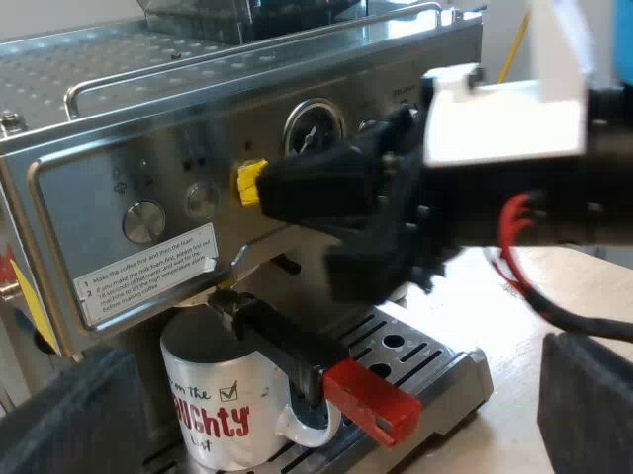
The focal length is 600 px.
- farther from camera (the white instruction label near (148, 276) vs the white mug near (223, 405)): The white mug
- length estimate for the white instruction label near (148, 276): 69 mm
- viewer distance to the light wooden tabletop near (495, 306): 663 mm
